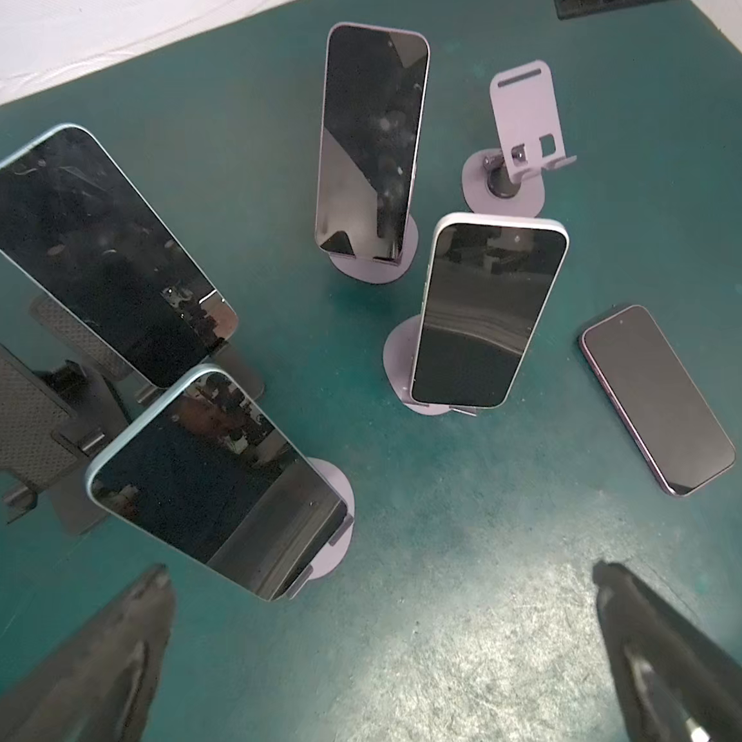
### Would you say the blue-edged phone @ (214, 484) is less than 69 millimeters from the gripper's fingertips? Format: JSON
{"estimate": false}

